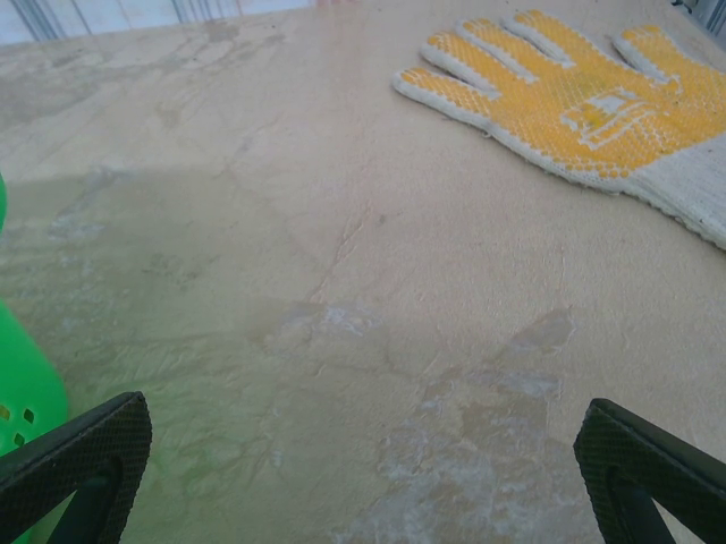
Q: How far off is the spot at column 238, row 84 from whoever took this picture (metres)? Roughly is fine. Number only.
A: 0.30
Q: Are the camera and the spot at column 334, row 134 separated by more than 0.1 metres? Yes or no?
A: Yes
Q: Camera distance of the spot at column 525, row 111 (metres)? Roughly is fine. Number only.
A: 0.24
Q: depth from camera for the spot at column 77, row 125
I need it in metres. Roughly is fine. Number only.
A: 0.29
Q: Is the spot at column 416, row 462 farther from the camera than the spot at column 579, row 189, or is it the other way around?
A: spot at column 579, row 189
Q: How far from the spot at column 579, row 189 is the spot at column 525, row 111 (metres)? Roughly is fine. Number only.
A: 0.06
Q: camera to the spot at column 562, row 372 distance pls
I need it in metres. Roughly is fine. Number only.
A: 0.16
Q: What's the 3D distance the spot at column 77, row 125 to the spot at column 238, row 84 (metres)? Roughly is fine. Number only.
A: 0.11
